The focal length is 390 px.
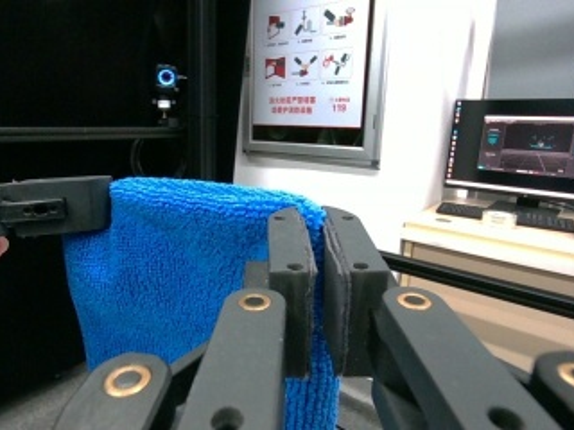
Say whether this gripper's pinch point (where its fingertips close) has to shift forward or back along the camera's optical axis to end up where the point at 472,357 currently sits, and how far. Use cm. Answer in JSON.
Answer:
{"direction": "back", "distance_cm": 5.6}

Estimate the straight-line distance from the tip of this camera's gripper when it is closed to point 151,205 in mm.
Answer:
80

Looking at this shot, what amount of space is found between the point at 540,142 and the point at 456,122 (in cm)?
30.8

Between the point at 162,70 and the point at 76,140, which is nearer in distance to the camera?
the point at 76,140

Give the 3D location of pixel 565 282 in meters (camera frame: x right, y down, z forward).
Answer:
(0.773, 0.187, 1.096)

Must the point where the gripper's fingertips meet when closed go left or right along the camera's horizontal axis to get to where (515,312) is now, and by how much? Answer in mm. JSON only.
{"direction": "right", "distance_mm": 707}

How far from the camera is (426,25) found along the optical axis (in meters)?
1.30

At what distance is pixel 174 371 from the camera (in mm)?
64

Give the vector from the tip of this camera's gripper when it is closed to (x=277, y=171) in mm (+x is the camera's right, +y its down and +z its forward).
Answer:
(-48, -192, 1539)

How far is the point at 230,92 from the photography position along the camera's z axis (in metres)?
1.44

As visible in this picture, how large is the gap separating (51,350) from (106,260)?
5.111 feet

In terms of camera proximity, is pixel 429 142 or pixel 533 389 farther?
pixel 429 142

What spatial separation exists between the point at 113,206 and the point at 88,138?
3.878 feet

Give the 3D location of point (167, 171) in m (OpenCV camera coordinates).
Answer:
(-0.479, -0.177, 1.552)

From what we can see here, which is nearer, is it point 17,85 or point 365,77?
point 17,85

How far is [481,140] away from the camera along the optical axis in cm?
155.4

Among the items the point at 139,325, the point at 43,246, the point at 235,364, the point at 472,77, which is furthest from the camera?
the point at 472,77

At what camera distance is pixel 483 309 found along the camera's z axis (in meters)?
1.29

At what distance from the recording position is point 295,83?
1510 millimetres

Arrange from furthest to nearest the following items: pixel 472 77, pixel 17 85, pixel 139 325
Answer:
pixel 472 77 → pixel 17 85 → pixel 139 325

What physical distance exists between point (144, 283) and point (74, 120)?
4.127 ft

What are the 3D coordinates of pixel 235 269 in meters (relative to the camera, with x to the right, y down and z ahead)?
(-0.018, 0.019, 0.136)

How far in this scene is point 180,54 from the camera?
145.5 centimetres

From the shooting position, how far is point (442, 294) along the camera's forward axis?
1366 millimetres

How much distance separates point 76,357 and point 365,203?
128.0cm

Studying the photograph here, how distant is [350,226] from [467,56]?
186.0 centimetres

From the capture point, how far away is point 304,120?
1517 millimetres
